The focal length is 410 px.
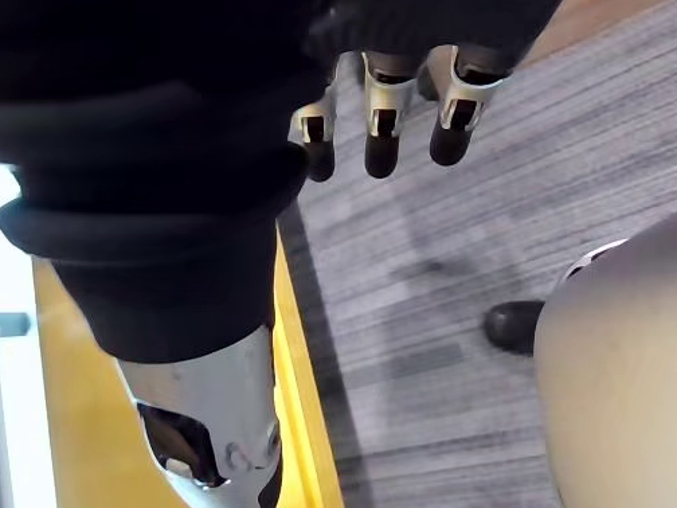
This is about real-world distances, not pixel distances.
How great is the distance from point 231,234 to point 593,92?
2.215ft

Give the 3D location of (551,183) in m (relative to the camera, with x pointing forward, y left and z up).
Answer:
(0.588, -0.296, 0.098)

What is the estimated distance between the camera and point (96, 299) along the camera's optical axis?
0.056 meters

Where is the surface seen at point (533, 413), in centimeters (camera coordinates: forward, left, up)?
(56.0, -26.3, -21.5)

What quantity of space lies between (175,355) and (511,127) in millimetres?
654

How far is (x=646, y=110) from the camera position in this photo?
555mm

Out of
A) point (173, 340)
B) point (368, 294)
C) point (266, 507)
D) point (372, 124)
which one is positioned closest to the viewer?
point (173, 340)

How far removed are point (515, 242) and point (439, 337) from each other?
0.573 ft

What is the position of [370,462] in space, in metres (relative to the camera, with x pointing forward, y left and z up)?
(0.635, -0.049, -0.326)

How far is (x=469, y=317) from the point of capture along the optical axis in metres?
0.607

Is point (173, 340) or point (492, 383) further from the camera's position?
point (492, 383)

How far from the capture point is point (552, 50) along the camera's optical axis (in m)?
0.603

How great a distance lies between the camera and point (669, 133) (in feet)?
1.780

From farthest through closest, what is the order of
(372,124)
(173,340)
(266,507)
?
(372,124)
(266,507)
(173,340)

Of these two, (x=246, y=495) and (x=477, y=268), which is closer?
(x=246, y=495)

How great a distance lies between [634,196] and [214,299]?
636 mm

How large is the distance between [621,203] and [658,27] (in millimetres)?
239

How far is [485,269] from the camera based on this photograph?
0.606 metres

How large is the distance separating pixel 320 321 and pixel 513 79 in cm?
47.8

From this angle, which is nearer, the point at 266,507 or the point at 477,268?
the point at 266,507

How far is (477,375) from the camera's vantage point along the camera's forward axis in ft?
1.943

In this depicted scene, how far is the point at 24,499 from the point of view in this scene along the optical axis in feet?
2.724

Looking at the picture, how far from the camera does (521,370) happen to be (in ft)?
1.877
